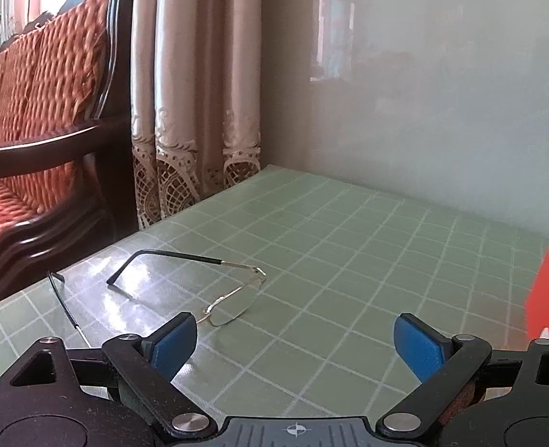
Could you work out the distance between point (346, 323) and point (97, 171)?
1. 53.8 centimeters
2. 104.3 centimeters
3. 202.2 centimeters
1. 53.8 centimeters
How far is point (346, 323) from where the picture was taken?
1. 35.5 centimeters
2. 24.0 centimeters
2. 24.0 centimeters
Measure how much further back point (67, 313) is relative to point (380, 389).
1. 15.3 centimeters
2. 8.1 centimeters
3. 28.8 centimeters
4. 4.3 centimeters
4. 4.3 centimeters
Say whether point (97, 171) is located less than 100 centimeters from the camera that shot this.
1. No
2. Yes
2. Yes
Looking from the camera, how much further away is point (293, 154) than point (234, 343)?
1. 36.0 centimeters
2. 67.2 centimeters
1. 36.0 centimeters
I want to know how far point (95, 31) is from the camera.
1. 113.9 centimeters
2. 225.5 centimeters
3. 29.1 centimeters
4. 57.6 centimeters
4. 57.6 centimeters
